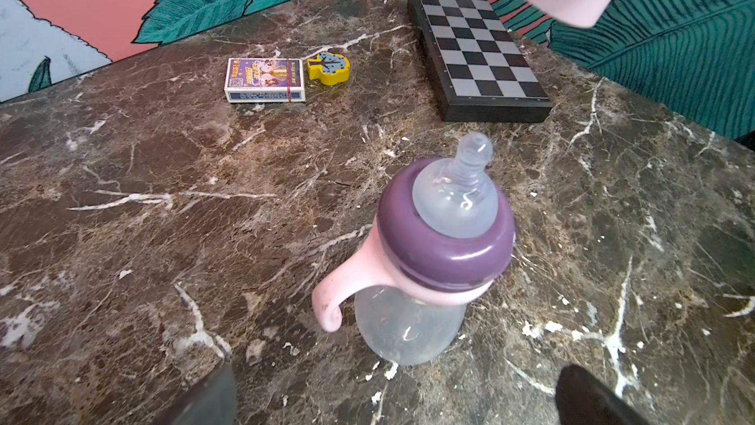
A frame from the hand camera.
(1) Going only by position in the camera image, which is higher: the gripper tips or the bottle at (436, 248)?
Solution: The bottle at (436, 248).
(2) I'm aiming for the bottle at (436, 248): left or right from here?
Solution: right
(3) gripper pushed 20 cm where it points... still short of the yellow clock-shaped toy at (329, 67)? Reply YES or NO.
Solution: YES.
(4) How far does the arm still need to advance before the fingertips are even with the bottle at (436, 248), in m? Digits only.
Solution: 0.051
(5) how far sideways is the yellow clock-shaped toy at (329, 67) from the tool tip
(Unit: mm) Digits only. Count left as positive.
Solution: 80
